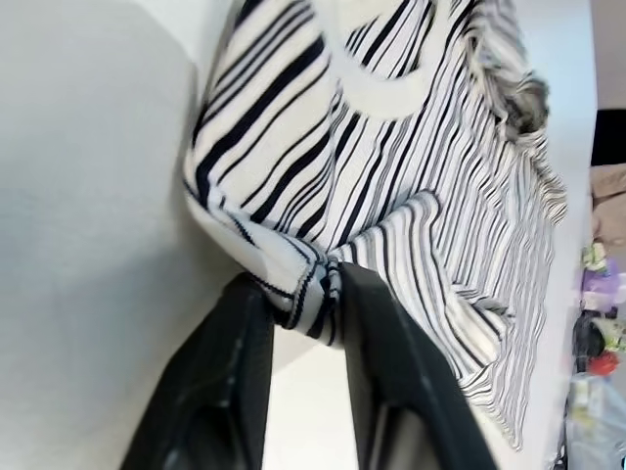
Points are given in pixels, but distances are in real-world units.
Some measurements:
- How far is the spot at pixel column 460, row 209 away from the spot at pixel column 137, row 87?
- About 7.7 inches.
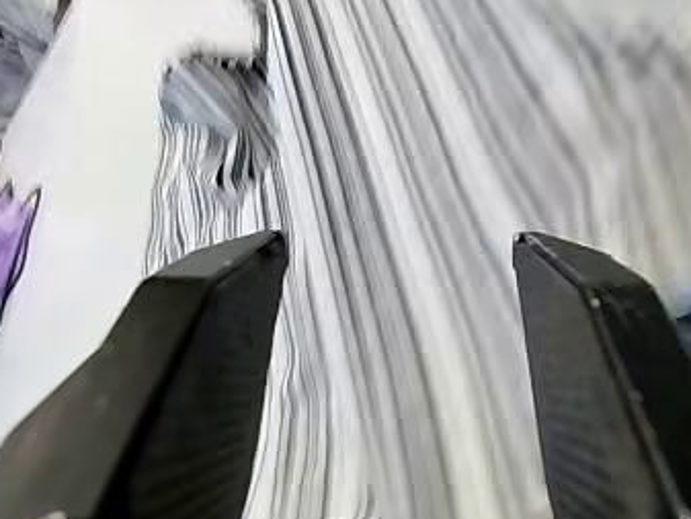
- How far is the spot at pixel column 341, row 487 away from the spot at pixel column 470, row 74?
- About 6.1 inches.
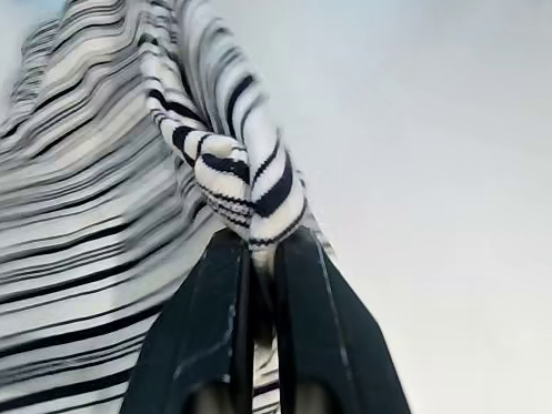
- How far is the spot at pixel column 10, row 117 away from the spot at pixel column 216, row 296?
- About 8.4 inches.
